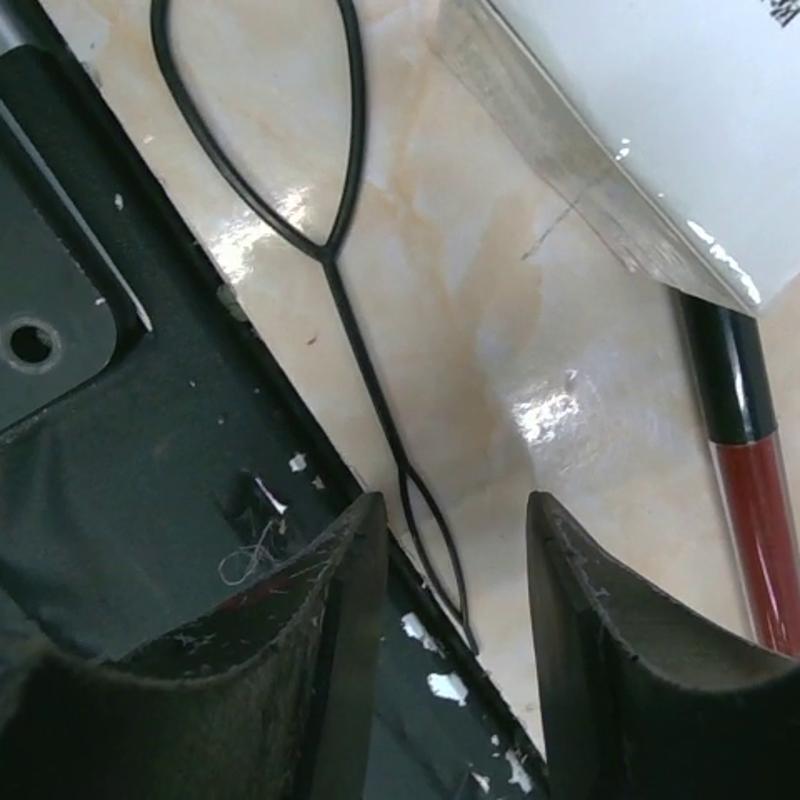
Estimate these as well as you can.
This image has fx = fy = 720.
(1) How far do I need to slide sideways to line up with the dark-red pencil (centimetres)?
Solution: 6.2 to the right
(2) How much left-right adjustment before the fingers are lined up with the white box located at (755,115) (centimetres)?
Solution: 3.8 to the right
